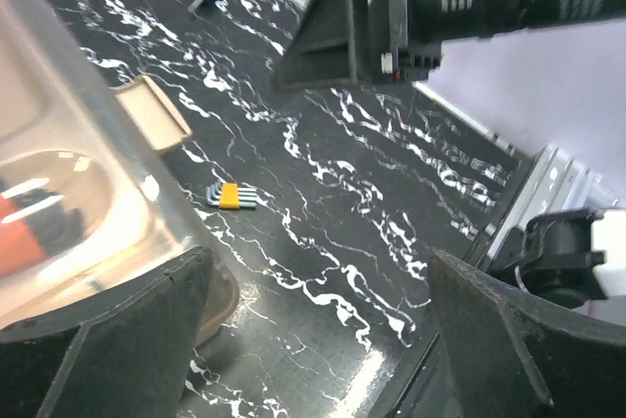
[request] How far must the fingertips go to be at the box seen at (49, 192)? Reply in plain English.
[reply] Distance is 16.1 cm.
